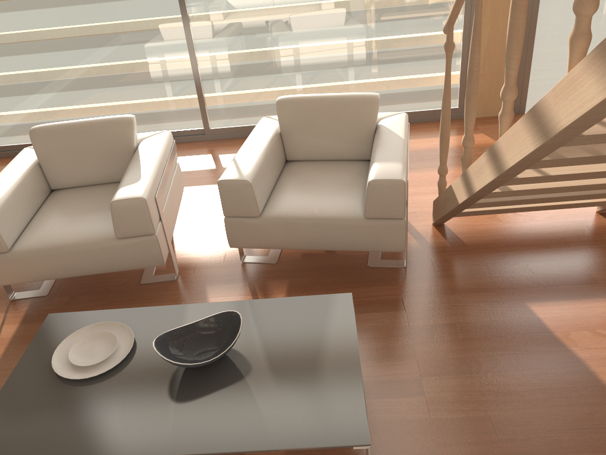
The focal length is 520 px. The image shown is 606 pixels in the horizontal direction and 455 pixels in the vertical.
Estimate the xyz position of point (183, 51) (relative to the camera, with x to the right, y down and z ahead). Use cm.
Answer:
(-95, -140, 417)

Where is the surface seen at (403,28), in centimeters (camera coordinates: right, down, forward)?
(77, -153, 405)

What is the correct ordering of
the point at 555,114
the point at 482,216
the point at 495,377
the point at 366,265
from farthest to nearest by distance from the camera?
the point at 482,216 > the point at 366,265 > the point at 495,377 > the point at 555,114

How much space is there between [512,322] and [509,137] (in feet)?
3.23

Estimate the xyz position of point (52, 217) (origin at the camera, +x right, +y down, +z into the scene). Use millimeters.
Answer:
(-1281, -50, 2689)

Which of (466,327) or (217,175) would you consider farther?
(217,175)

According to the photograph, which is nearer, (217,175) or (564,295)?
(564,295)

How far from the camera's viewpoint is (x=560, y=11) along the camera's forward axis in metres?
3.99

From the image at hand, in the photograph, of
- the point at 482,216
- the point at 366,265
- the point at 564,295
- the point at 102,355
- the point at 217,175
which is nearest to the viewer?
the point at 102,355

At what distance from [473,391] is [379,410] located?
37cm

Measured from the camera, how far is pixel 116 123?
290cm

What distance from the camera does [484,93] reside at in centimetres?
430

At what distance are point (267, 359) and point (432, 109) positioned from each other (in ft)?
10.4

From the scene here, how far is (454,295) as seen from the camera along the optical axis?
2495 mm

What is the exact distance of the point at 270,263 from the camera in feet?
9.38

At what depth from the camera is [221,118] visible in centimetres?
442

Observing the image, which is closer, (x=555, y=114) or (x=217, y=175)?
(x=555, y=114)

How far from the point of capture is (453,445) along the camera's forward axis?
1822mm

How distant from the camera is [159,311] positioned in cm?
212

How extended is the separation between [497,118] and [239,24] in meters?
2.22

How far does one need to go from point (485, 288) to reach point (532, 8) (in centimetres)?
257

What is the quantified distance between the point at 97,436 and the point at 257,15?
329cm

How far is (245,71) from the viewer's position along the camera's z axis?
422 centimetres
